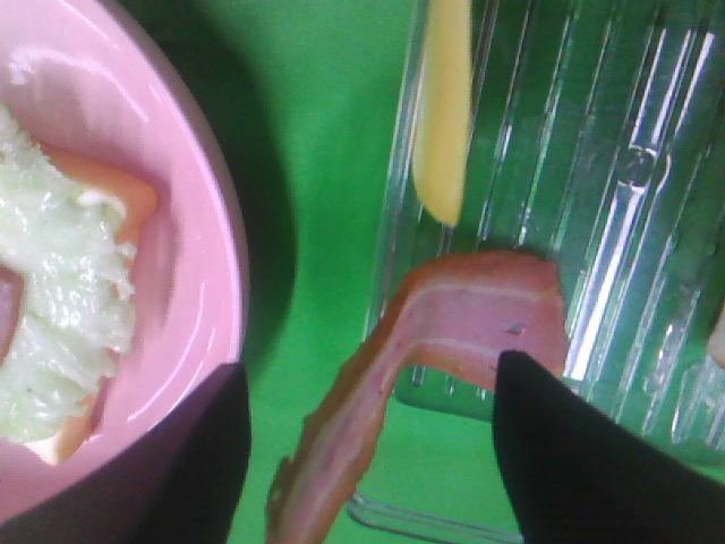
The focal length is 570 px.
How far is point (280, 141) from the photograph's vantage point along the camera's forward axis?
7.09 inches

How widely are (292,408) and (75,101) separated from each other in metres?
0.127

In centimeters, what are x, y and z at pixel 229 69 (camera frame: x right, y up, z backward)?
(-4.1, 5.6, -17.5)

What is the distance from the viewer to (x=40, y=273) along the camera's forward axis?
176 millimetres

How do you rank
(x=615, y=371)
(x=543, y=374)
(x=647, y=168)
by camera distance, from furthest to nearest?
1. (x=615, y=371)
2. (x=647, y=168)
3. (x=543, y=374)

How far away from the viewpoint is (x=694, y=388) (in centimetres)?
18.5

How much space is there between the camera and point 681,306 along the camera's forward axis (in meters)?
0.178

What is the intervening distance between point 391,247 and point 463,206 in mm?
27

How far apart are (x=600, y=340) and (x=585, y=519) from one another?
117 millimetres

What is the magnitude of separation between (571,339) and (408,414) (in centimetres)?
6.3

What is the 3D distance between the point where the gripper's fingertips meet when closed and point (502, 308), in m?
0.063

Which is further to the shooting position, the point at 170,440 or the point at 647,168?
the point at 647,168

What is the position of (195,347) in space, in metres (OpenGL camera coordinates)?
(-0.057, -0.033, -0.194)

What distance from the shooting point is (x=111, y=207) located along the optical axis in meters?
0.171

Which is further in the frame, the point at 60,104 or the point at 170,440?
the point at 60,104

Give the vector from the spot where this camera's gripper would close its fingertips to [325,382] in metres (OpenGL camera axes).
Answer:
(-0.014, -0.016, -0.085)

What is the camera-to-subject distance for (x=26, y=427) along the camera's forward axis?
0.643ft

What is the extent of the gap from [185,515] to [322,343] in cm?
12.0

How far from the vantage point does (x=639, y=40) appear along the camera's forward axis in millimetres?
157

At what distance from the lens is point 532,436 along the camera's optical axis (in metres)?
0.097

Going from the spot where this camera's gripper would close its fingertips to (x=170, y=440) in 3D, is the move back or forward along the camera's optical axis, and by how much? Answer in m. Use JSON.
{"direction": "back", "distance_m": 0.035}

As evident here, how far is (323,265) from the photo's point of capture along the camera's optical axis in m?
0.191

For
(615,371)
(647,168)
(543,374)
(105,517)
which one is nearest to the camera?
(105,517)

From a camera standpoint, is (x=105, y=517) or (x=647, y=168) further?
(x=647, y=168)

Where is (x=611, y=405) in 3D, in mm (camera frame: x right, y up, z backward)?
(83, -51, -191)

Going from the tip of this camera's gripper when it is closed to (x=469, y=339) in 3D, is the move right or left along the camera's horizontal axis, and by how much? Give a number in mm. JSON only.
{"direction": "right", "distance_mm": 30}

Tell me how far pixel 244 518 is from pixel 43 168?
0.504 ft
